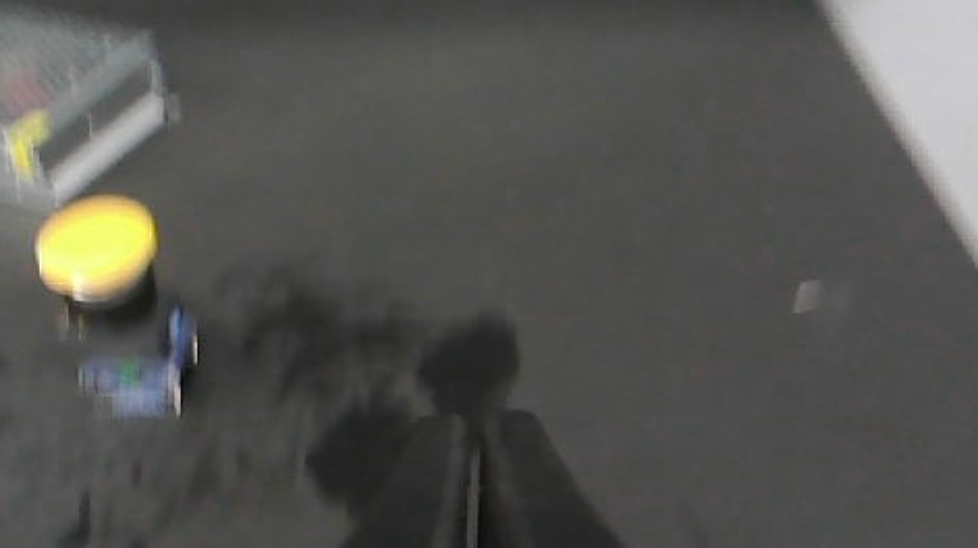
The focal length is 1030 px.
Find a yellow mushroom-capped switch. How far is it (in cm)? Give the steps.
Pixel: (96, 245)
Endpoints: (36, 249), (156, 249)
Apparent size = 156 - 36 = 120 px
True size ≈ 4.0 cm
Distance from the camera = focal length × true size / apparent size = 1030 × 4.0 / 120 = 34.3 cm
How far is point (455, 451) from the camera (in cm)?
10.5
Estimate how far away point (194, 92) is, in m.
0.566
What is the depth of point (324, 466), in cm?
36.9
